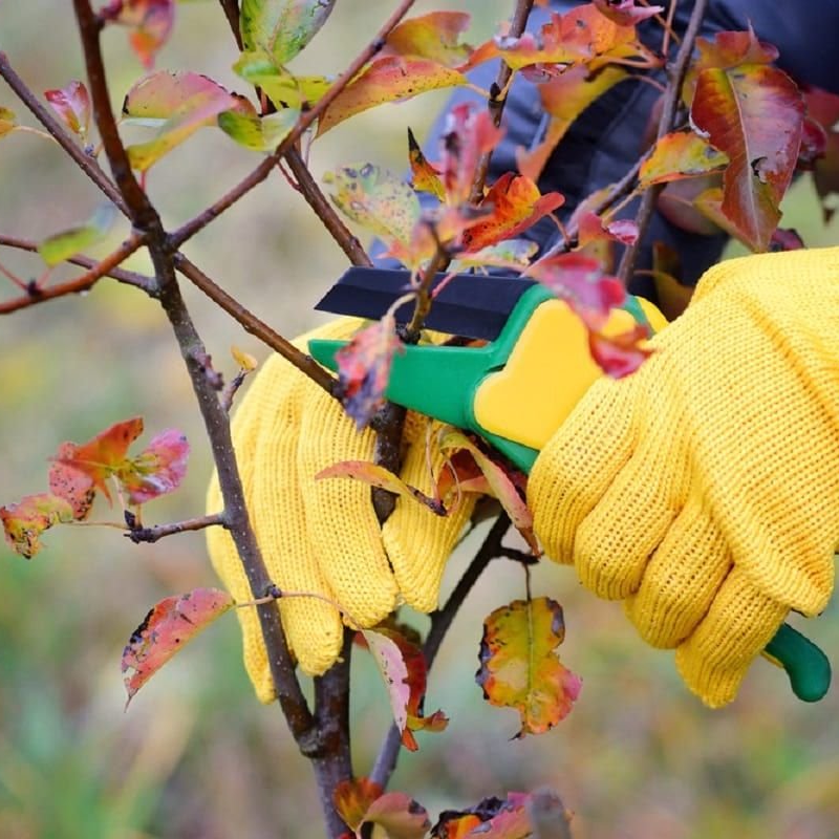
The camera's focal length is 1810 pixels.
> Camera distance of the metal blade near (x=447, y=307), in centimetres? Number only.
53.2
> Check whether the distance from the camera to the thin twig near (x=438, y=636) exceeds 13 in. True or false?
True
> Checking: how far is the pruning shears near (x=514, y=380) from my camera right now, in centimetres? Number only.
52.2
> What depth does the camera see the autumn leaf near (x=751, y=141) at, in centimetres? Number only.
50.0
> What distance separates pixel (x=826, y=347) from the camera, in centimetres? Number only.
54.1
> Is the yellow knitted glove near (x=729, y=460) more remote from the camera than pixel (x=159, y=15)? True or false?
True
